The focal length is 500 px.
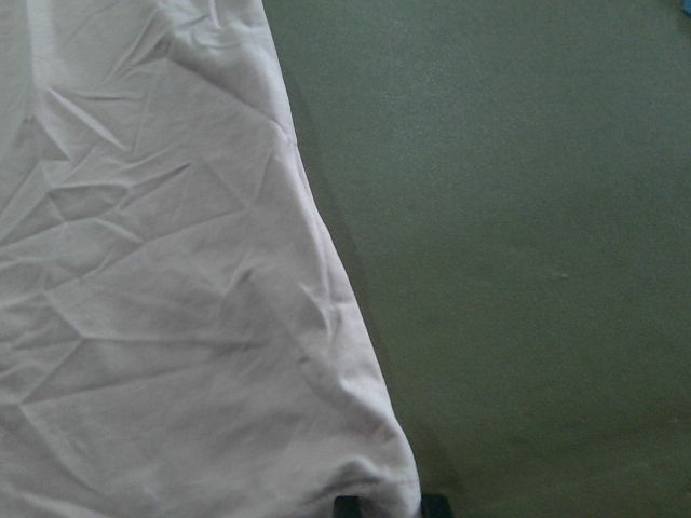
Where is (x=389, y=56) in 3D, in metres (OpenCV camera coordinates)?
(0.017, -0.082, 0.204)

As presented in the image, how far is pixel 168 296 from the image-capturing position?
0.184m

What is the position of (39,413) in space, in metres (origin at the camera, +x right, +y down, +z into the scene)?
(-0.110, 0.056, 0.177)

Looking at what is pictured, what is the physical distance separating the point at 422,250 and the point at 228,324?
7.4cm

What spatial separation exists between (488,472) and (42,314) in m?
0.169

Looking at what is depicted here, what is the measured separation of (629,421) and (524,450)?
0.033m

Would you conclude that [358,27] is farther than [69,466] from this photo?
Yes

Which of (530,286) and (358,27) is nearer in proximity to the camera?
(530,286)

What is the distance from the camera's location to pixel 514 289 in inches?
6.59

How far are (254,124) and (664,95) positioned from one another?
15.5 cm

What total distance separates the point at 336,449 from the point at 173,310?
7.7 cm

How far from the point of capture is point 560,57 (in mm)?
192

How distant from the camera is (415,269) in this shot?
0.175 meters

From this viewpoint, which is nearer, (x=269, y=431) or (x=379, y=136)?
(x=269, y=431)

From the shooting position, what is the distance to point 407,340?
0.167m

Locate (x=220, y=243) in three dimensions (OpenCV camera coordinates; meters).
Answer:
(-0.047, -0.005, 0.187)

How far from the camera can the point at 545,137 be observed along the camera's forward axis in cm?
18.3

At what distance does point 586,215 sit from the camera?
0.172 meters

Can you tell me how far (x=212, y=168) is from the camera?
19.8 centimetres

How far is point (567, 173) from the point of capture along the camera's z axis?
0.177 metres

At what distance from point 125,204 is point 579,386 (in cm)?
17.8

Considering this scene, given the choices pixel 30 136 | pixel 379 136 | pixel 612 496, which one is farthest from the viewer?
pixel 30 136

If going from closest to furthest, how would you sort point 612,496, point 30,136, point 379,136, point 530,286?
point 612,496 < point 530,286 < point 379,136 < point 30,136
